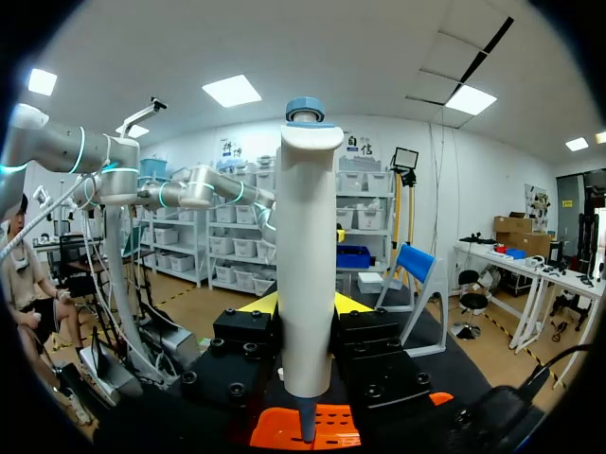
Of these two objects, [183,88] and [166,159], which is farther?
[166,159]

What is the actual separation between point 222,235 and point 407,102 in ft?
10.844

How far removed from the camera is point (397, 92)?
1.889 metres

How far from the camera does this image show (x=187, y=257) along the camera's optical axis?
2823mm

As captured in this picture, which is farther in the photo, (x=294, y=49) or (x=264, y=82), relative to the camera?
(x=264, y=82)

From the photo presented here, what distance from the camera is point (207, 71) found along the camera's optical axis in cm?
152.5

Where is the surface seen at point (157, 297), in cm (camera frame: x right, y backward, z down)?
(-194.0, -191.8, 99.7)

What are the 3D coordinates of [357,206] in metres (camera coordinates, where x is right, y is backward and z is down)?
(0.544, -2.109, -0.154)

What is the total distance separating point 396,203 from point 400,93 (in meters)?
1.407

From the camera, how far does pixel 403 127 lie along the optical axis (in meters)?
2.527

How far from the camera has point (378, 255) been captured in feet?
8.557

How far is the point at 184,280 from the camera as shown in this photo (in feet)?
8.738

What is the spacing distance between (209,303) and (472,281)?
9.774 feet

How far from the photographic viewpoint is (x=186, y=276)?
8.478ft

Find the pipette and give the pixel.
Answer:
[308,246]

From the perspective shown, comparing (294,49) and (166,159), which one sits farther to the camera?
(166,159)

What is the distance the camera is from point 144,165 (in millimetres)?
2600

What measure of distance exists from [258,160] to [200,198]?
5.780ft
